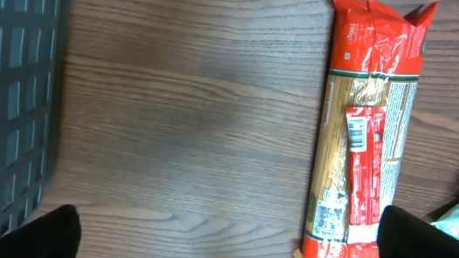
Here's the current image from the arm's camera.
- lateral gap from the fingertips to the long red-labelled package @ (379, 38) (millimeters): right: 135
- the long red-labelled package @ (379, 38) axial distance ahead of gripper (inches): 7.2
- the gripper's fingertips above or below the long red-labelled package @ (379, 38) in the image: below
